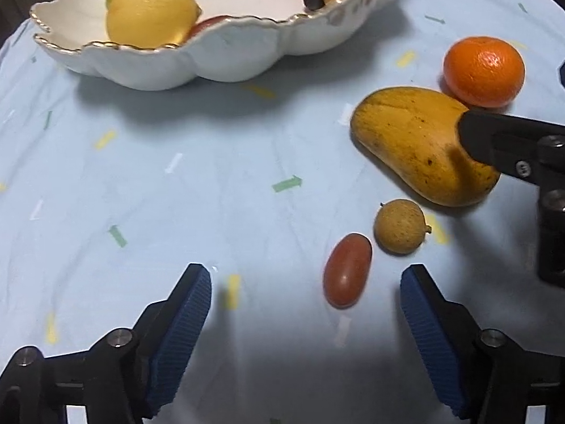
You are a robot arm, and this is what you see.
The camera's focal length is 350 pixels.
Input: Reading the photo row by row from the bottom, which of the tangerine at (484,69) or the small yellow-brown fruit at (399,228) would you reach first?
Output: the small yellow-brown fruit
Input: If the picture were rotated 90 degrees to the right, would the tangerine at (484,69) sit below or above the small yellow-brown fruit at (399,228)?
Output: below
Input: From the camera's viewpoint, on which side of the small yellow-brown fruit at (399,228) is the tangerine at (484,69) located: left or right?
Output: right
